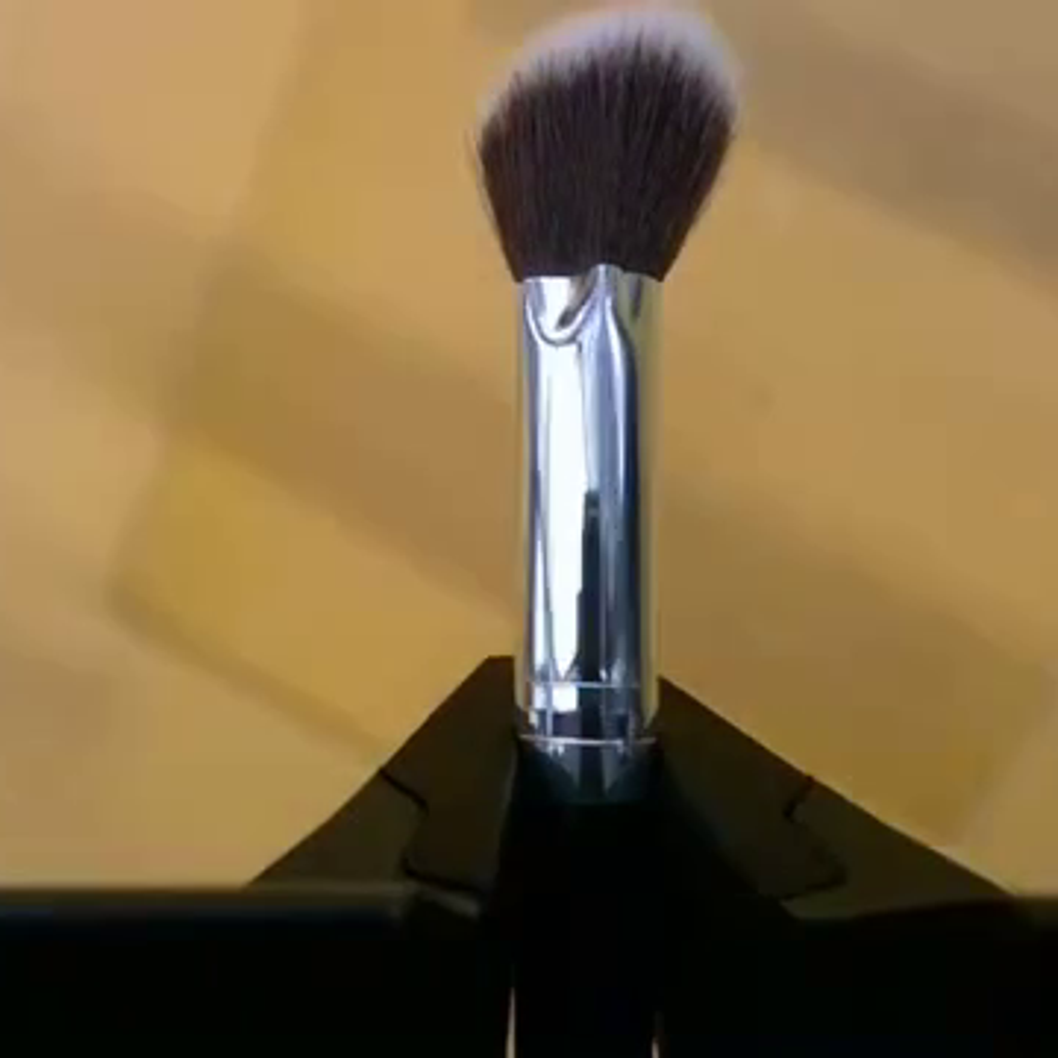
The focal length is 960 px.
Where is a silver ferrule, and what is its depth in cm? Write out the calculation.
Location: (589, 312)
Endpoints: (585, 797), (589, 271)
Size in the image = √((589 - 585)² + (797 - 271)²) = 526 px
Actual size ≈ 4.5 cm
Distance from the camera = focal length · actual size / size in the image = 960 · 4.5 / 526 = 8.2 cm
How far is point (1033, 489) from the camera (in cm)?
15.4
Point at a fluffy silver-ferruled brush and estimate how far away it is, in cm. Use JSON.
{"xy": [609, 119], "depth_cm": 8.1}
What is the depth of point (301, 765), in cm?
20.3
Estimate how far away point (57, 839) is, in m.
0.226
